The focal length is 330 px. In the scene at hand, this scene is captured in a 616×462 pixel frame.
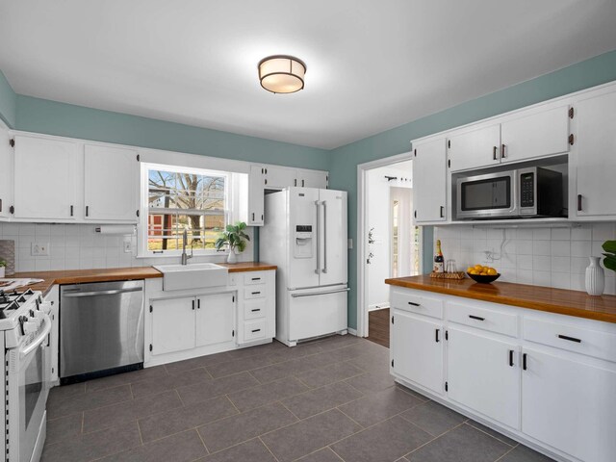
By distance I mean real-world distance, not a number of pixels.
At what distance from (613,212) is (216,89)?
302 centimetres

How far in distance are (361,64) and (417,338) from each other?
7.14 ft

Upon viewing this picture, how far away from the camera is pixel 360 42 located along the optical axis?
7.22 ft

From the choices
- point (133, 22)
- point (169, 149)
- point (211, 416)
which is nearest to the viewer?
point (133, 22)

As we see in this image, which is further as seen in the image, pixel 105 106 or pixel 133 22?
pixel 105 106

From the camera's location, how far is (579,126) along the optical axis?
2.18m

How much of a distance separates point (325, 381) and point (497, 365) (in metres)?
1.43

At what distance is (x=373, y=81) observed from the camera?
9.01 feet

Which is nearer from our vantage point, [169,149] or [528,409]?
[528,409]

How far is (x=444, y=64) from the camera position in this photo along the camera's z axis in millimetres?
2465

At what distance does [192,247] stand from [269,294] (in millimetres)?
1105

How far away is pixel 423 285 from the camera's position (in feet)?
8.71

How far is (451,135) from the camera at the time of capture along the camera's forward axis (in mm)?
2900

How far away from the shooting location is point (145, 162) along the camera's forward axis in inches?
139

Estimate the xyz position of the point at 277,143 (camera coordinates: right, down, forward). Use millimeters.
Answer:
(-413, -1186, 4547)

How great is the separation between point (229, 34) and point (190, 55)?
1.39 ft

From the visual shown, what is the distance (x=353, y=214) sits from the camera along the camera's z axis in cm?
441

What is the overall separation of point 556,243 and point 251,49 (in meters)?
2.64

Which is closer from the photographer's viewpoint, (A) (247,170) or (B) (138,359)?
(B) (138,359)

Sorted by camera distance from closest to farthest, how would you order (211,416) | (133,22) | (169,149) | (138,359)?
(133,22)
(211,416)
(138,359)
(169,149)

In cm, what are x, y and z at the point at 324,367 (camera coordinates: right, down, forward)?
(17, 135, 332)

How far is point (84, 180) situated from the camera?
3176mm

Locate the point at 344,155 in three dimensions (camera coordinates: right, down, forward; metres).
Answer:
(0.51, -1.07, 4.71)
